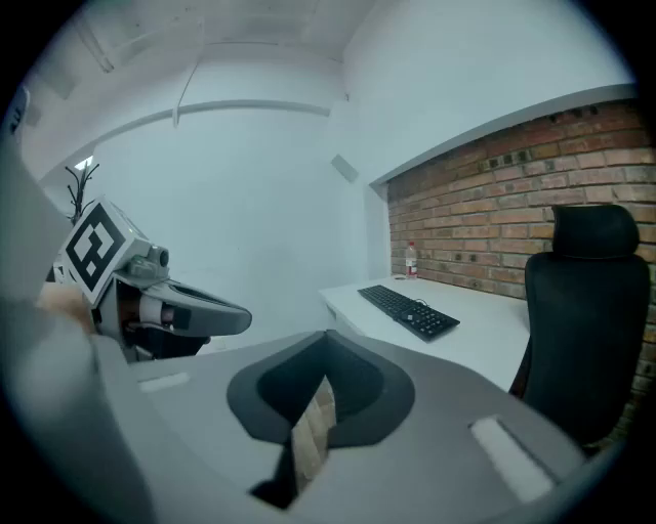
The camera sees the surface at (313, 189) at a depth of 1070 mm.
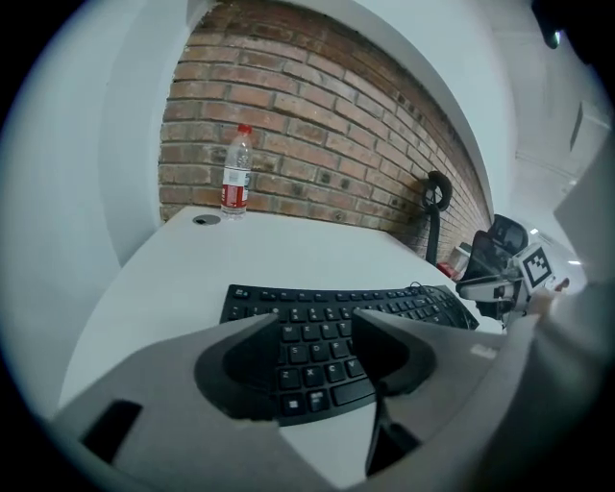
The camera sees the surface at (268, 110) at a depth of 300 mm.
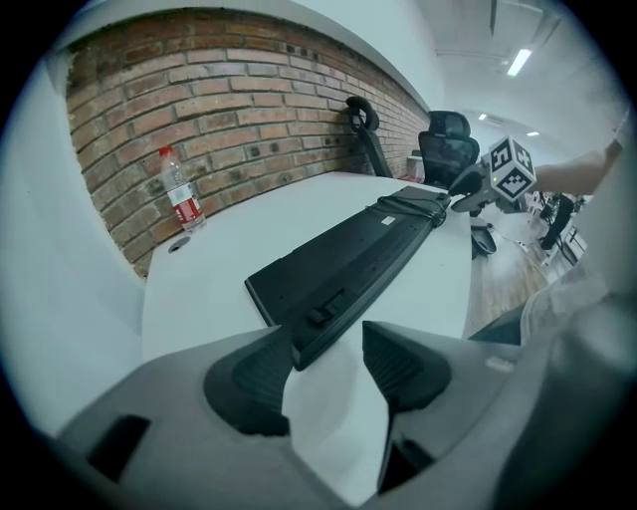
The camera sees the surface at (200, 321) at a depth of 146 mm.
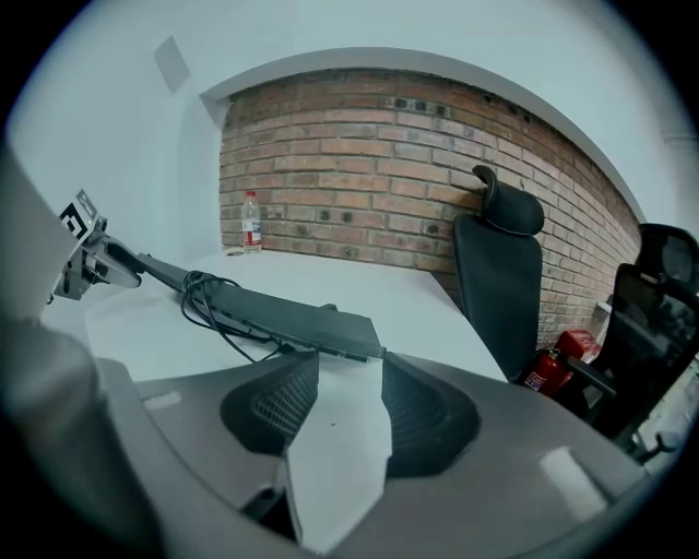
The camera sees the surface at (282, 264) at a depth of 488 mm.
